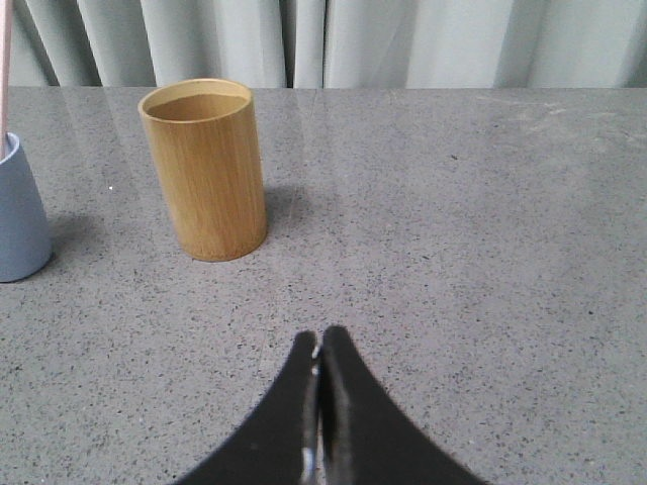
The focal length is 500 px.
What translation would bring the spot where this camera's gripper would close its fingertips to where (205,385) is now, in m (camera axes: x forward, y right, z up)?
(0.208, -0.077, -0.068)

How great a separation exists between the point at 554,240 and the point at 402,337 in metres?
0.18

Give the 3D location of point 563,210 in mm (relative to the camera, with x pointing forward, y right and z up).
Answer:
(463, 225, 19)

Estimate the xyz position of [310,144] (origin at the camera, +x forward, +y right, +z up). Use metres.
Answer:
(0.577, -0.011, 0.100)

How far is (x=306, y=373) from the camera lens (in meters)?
0.09

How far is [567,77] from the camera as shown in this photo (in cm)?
69.0

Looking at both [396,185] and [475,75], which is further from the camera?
[475,75]

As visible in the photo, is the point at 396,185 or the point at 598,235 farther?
the point at 396,185

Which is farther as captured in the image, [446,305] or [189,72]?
[189,72]

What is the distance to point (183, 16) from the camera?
2.245 feet

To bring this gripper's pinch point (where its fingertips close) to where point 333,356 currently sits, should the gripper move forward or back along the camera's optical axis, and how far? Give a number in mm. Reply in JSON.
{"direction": "back", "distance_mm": 19}

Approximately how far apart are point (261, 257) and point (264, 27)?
0.38 metres

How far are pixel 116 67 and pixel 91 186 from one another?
0.29 meters

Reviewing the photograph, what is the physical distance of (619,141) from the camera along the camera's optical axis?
1.838ft

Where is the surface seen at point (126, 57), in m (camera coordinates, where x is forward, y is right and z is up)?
(0.724, -0.279, 0.251)

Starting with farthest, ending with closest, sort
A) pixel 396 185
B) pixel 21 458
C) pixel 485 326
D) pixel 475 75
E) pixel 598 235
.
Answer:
pixel 475 75 > pixel 396 185 > pixel 598 235 > pixel 485 326 > pixel 21 458

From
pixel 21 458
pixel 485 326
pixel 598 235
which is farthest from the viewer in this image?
pixel 598 235

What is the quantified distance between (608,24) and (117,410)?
69.4 centimetres

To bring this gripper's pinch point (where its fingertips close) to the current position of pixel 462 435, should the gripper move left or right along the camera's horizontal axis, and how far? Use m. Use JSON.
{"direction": "right", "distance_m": 0.080}

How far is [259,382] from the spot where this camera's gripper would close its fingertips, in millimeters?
224

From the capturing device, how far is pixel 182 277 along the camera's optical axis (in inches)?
15.92

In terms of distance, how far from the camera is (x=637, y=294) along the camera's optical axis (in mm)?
377

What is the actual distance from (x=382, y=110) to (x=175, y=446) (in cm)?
47.5

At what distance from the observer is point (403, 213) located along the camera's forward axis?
466 mm

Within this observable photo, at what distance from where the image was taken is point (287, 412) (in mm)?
79

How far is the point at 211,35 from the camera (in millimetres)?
710

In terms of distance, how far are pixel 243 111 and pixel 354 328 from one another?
175mm
